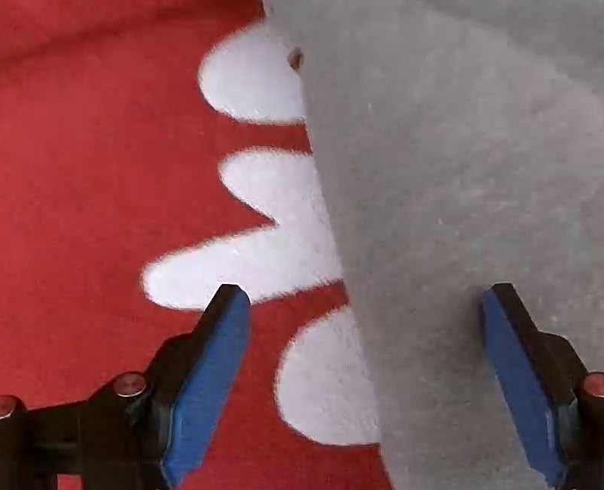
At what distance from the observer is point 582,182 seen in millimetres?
152

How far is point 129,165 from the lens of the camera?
0.209m

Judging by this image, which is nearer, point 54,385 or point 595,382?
point 595,382

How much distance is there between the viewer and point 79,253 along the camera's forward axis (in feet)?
0.656

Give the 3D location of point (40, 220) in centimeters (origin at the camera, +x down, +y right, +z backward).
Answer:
(-0.7, -12.9, -20.5)

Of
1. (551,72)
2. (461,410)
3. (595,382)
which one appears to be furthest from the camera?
(551,72)

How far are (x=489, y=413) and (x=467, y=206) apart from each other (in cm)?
7.0

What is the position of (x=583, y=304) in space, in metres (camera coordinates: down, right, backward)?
(0.023, 0.094, -0.139)

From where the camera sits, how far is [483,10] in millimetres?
188

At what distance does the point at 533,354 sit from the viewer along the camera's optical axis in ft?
0.292

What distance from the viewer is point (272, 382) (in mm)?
179

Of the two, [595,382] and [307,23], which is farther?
[307,23]

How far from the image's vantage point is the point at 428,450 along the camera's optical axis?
0.136m

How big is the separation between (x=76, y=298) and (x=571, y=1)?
0.279 meters

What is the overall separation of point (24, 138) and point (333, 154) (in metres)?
0.172

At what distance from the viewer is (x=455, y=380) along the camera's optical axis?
0.446 ft

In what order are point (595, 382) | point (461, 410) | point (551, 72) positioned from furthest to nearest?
1. point (551, 72)
2. point (461, 410)
3. point (595, 382)

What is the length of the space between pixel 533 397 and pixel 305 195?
135 millimetres

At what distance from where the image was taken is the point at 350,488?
0.168 metres

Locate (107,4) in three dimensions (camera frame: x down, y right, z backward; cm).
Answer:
(-11.3, -10.1, -19.6)

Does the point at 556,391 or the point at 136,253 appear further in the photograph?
the point at 136,253

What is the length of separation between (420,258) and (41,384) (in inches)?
6.99

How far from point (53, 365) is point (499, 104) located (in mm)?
223
